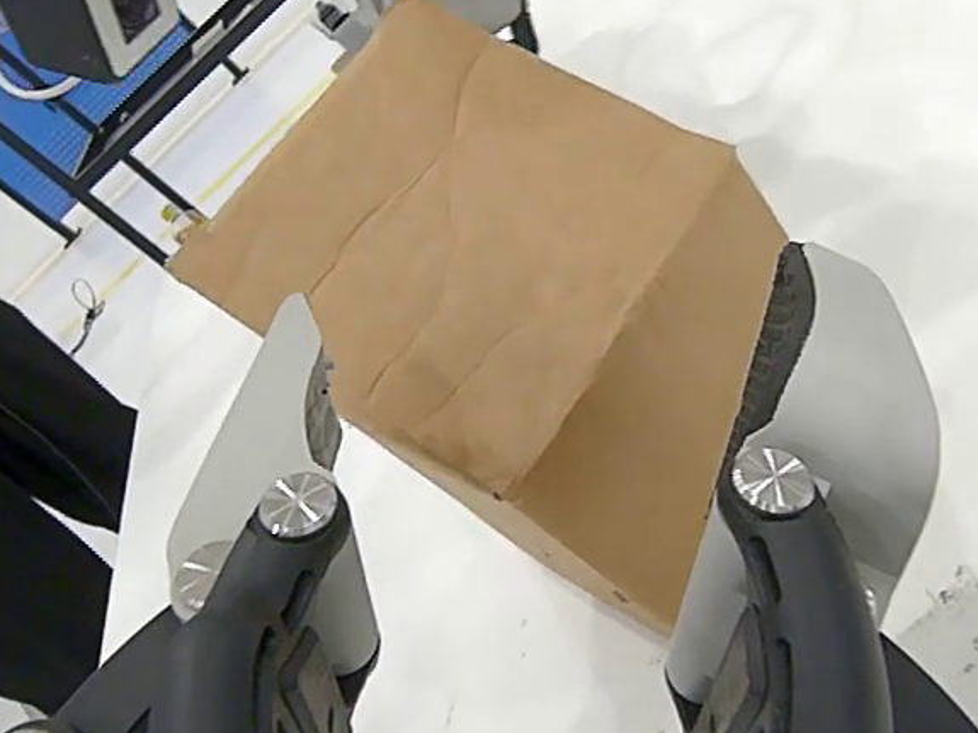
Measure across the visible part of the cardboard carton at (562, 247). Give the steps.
Actual size ≈ 8.3 cm
Endpoints: (408, 461), (657, 117)
Size in pixels = √((657 − 408)² + (461 − 117)²) = 425 px
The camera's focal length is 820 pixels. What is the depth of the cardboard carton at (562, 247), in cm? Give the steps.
Depth = focal length × actual size ÷ size in pixels = 820 × 8.3 ÷ 425 = 16.0 cm
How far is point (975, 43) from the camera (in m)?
0.247
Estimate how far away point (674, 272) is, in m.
0.151
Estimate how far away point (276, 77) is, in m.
3.153
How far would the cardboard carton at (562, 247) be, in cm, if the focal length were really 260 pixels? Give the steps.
Depth = focal length × actual size ÷ size in pixels = 260 × 8.3 ÷ 425 = 5.1 cm
